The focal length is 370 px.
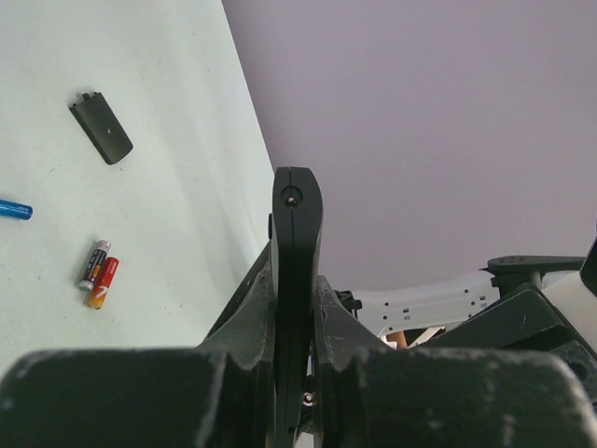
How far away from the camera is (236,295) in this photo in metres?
0.514

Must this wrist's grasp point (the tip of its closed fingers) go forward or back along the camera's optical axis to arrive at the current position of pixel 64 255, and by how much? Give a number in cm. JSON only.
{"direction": "forward", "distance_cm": 12.2}

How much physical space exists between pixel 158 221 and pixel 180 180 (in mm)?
69

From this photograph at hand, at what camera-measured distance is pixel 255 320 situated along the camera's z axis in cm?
9.5

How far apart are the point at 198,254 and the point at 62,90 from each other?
0.216 meters

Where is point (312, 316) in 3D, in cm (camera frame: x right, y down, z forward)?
(0.3, 2.4, 9.9)

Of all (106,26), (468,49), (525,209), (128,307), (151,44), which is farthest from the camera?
(525,209)

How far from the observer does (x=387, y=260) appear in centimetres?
83.0

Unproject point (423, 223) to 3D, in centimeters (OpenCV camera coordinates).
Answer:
(25.8, -0.7, 76.8)

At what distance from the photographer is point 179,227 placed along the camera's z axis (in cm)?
41.1

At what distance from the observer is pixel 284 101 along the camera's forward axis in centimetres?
71.9

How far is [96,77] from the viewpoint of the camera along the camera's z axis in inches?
12.85

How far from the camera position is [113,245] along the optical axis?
317mm

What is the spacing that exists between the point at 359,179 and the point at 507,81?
1.016ft

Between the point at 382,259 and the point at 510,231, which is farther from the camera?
the point at 382,259

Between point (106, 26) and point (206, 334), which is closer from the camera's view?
point (106, 26)

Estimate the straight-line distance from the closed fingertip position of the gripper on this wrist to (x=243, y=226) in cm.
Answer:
42.3

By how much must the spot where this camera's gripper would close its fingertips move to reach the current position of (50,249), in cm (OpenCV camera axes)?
(-18.0, -0.1, 11.3)

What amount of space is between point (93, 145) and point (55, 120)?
36 mm

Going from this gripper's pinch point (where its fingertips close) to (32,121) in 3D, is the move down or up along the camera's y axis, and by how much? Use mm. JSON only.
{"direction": "up", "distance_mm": 94}

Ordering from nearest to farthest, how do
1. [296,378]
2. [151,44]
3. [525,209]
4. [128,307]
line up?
[296,378] → [128,307] → [151,44] → [525,209]

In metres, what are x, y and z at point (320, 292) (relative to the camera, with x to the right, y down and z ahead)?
(0.006, 0.021, 0.117)

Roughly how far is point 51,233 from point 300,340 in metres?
0.247

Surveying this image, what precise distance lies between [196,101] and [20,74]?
0.783 feet

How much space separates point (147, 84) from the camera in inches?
15.48

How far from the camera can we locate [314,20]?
0.643m
